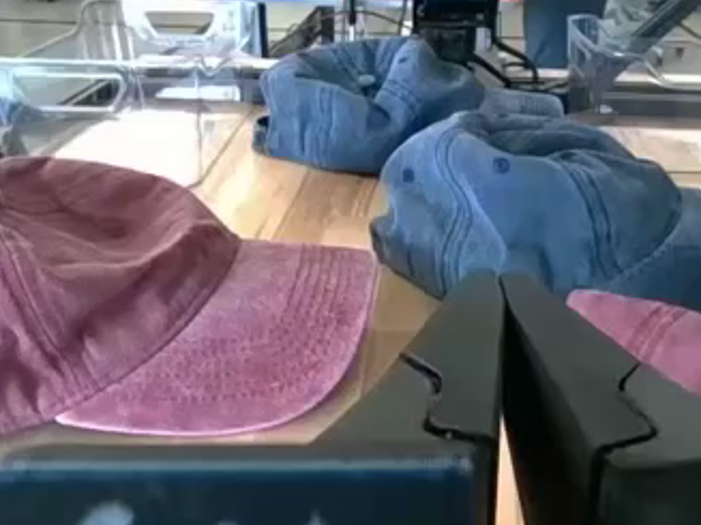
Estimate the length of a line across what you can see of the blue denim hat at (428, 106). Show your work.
True span ≈ 26.5 cm
Endpoints: (269, 106), (560, 106)
Apparent span = 560 - 269 = 291 px
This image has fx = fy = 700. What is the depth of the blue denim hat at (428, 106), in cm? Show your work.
Distance = focal length · true span / apparent span = 700 · 26.5 / 291 = 63.7 cm
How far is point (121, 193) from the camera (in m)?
0.39
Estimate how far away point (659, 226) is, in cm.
42.5
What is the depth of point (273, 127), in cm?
61.8
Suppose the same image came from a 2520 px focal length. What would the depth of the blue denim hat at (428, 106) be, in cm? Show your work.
Distance = focal length · true span / apparent span = 2520 · 26.5 / 291 = 229.5 cm
